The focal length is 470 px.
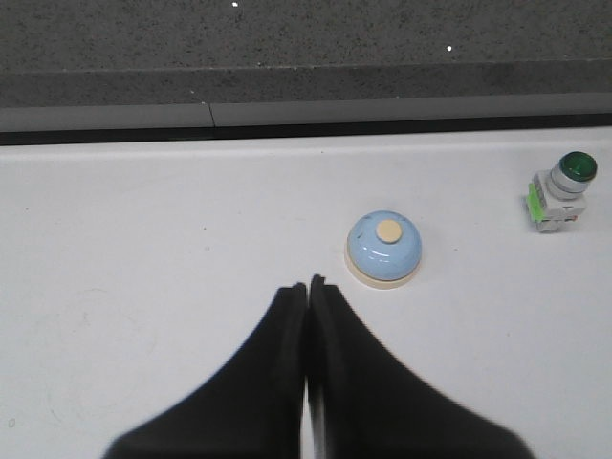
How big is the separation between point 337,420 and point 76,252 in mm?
385

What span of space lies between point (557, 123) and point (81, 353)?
0.469 meters

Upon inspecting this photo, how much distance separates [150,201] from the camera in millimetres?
424

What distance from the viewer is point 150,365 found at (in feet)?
1.152

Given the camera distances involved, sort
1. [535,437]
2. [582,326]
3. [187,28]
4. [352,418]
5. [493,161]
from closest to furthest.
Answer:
[352,418], [535,437], [582,326], [187,28], [493,161]

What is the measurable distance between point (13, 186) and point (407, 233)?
355 millimetres

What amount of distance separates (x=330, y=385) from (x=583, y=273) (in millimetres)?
381

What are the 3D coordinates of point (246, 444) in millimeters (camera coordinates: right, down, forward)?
(-7, 28, 56)

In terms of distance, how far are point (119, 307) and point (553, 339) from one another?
0.337 metres

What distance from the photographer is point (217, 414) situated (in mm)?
64

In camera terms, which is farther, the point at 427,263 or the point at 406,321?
the point at 427,263

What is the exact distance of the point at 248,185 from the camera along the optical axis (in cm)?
43.2

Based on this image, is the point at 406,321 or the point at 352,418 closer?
the point at 352,418

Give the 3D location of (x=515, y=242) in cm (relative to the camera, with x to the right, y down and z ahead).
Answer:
(17.8, 2.9, 40.1)

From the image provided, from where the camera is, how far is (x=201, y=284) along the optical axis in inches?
15.09

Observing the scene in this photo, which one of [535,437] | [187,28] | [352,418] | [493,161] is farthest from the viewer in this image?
[493,161]

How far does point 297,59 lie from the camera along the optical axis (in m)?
0.379

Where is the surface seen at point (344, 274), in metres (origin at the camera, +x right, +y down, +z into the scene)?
(0.031, 0.055, 0.390)

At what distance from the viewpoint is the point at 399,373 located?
0.077 meters

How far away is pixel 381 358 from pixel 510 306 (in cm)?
33.0

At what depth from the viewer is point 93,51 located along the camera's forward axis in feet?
1.260

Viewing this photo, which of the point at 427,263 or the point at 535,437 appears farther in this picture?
the point at 427,263

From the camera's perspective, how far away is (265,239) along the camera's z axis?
1.326 feet
